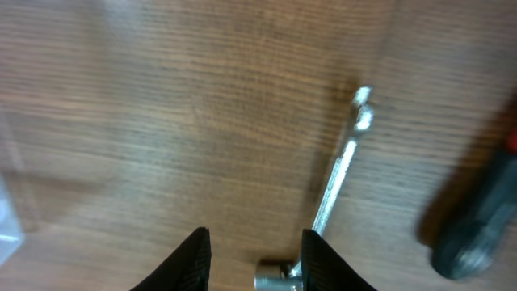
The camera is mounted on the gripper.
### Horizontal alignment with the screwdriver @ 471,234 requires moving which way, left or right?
right

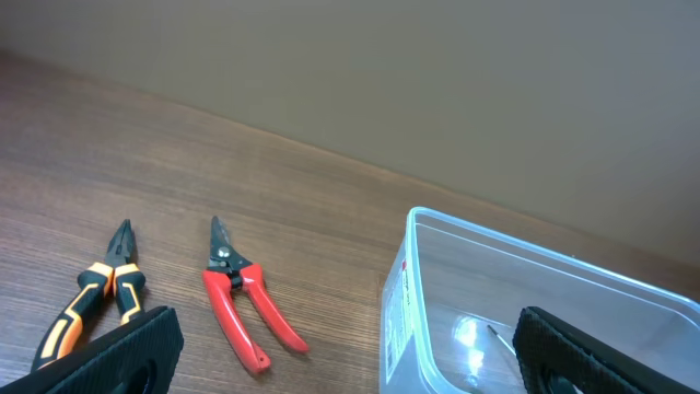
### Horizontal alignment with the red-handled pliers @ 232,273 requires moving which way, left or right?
left

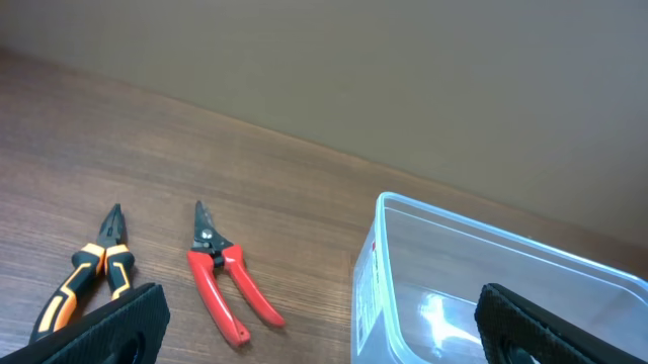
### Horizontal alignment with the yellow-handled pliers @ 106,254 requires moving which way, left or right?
left

